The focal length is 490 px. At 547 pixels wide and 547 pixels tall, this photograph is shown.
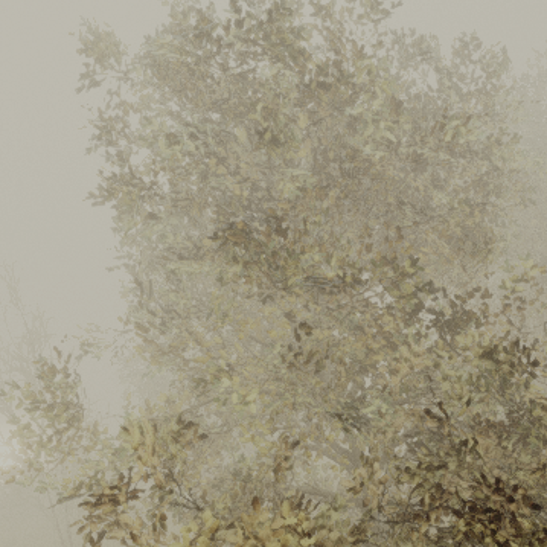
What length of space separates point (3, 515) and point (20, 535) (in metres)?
3.59

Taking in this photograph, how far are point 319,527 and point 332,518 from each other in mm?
523

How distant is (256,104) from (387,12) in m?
2.76

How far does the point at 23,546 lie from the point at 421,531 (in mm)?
22159

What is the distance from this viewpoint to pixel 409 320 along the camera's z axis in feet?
21.1

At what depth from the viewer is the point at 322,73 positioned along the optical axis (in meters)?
5.67

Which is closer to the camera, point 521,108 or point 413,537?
point 413,537

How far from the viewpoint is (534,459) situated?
5.68 metres

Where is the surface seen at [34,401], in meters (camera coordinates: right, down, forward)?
(-3.44, 1.92, 7.47)

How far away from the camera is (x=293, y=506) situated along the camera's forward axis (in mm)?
5102

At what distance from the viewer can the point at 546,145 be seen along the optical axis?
16845 millimetres

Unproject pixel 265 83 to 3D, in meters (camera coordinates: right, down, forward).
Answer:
(-0.03, -2.28, 6.24)

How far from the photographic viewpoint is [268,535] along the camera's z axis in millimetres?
3893

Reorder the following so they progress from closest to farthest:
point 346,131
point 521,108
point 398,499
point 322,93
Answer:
1. point 398,499
2. point 322,93
3. point 346,131
4. point 521,108

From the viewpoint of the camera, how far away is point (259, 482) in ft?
24.5

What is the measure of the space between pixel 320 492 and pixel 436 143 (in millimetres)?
6666

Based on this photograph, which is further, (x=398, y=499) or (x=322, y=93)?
(x=322, y=93)

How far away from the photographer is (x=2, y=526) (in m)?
24.3

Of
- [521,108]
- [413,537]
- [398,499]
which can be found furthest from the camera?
[521,108]

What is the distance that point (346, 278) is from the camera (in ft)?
17.9

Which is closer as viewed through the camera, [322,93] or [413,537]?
[413,537]

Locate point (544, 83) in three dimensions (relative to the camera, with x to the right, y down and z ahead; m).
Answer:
(9.64, -6.65, 16.86)

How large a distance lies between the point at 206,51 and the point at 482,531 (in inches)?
259
